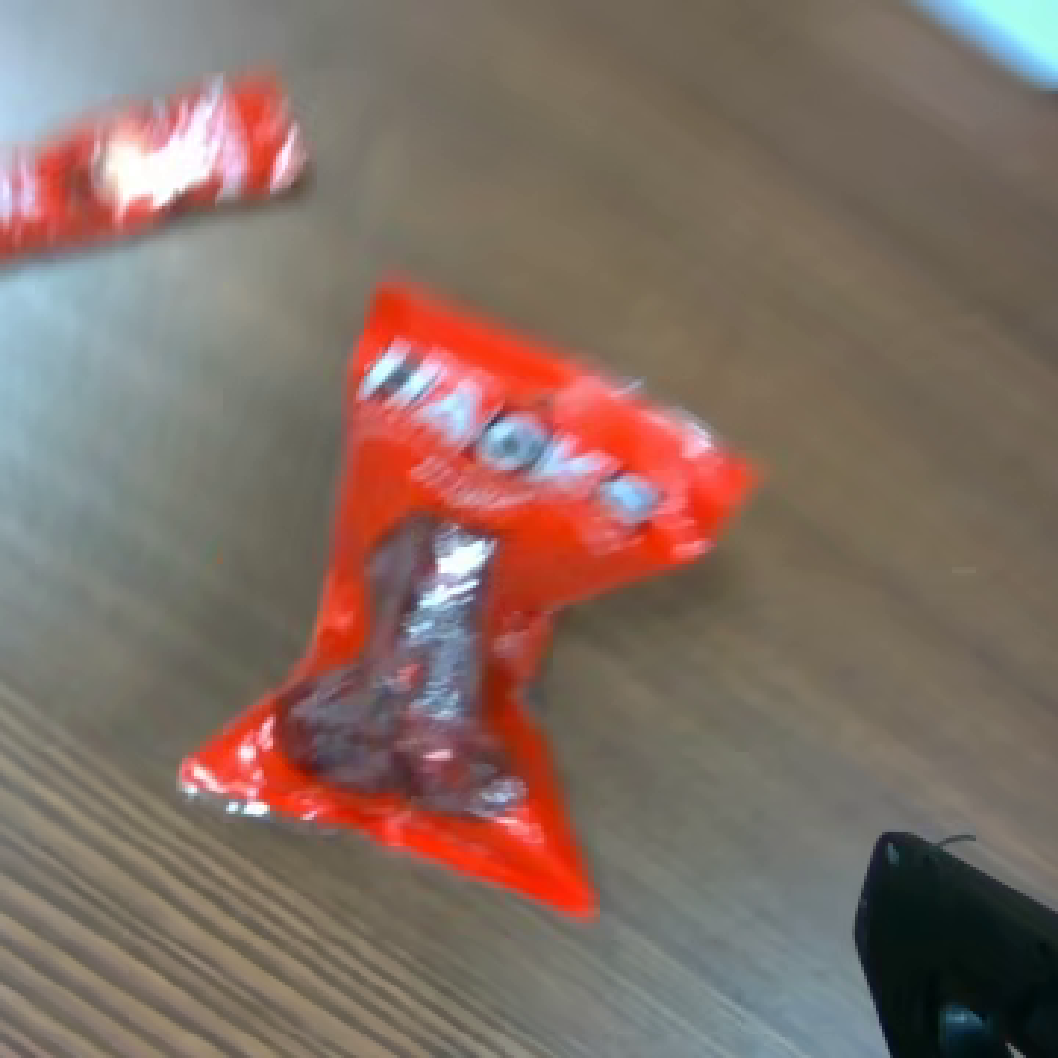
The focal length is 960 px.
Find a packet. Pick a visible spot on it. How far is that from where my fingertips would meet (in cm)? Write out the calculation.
Where the fingertips would meet: pixel (400, 876), depth ≈ 9.5 cm
Packet: pixel (539, 486), depth ≈ 24.8 cm
Ahead = object depth − fingertip depth = 24.8 − 9.5 = 15.3 cm
Right of the fingertips ≈ 3.6 cm
Down from the fingertips ≈ -4.5 cm
Straight-line distance = √(ahead² + right² + down²) = √(15.3² + 3.6² + (-4.5)²) = 16.3 cm
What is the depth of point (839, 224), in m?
0.32
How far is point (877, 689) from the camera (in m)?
0.30
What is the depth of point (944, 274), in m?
0.32
